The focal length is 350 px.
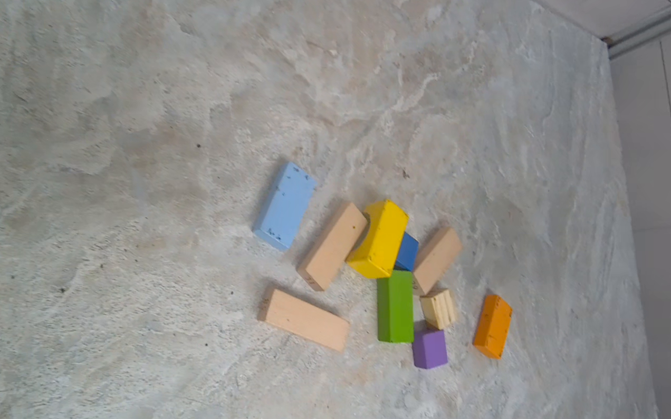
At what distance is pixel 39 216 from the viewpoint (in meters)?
0.184

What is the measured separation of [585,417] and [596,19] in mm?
600

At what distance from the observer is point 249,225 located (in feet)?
0.882

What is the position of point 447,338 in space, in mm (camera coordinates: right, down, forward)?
(111, 126, 381)

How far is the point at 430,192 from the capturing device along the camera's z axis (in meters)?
0.406

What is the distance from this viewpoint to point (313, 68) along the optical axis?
33.9cm

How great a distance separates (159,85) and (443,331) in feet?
1.056

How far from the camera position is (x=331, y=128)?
339 millimetres

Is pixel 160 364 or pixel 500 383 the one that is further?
pixel 500 383

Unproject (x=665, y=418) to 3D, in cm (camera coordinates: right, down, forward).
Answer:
(53.0, 32.4, 66.8)

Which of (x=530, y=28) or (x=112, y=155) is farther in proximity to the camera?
(x=530, y=28)

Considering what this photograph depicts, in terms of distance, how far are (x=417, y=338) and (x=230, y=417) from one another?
0.624 ft

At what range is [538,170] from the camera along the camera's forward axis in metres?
0.549

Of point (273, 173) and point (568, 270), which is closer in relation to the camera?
point (273, 173)

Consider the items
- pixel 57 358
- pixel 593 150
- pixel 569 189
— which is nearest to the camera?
pixel 57 358

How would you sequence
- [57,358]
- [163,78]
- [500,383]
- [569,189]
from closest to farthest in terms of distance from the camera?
[57,358] < [163,78] < [500,383] < [569,189]

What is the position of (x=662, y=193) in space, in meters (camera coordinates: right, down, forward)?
(0.541, -0.017, 0.735)

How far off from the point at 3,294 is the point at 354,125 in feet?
0.993

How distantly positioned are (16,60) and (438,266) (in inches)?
14.57

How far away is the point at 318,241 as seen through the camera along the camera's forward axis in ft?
0.972

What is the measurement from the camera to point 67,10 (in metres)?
0.218

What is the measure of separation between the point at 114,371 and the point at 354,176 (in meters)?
0.249

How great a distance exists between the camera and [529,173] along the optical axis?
0.534 m
